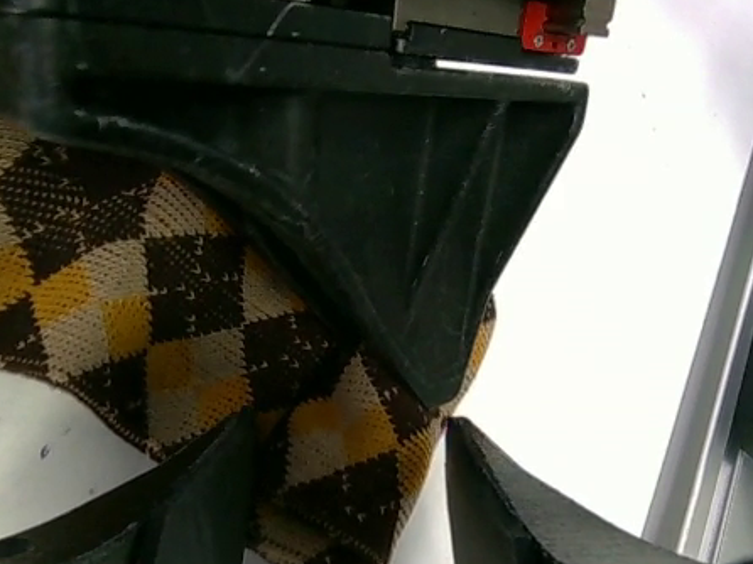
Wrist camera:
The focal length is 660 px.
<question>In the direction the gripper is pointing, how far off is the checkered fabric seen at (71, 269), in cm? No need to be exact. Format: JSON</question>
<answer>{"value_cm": 2}</answer>
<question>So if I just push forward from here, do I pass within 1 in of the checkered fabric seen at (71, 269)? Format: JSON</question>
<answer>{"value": false}</answer>
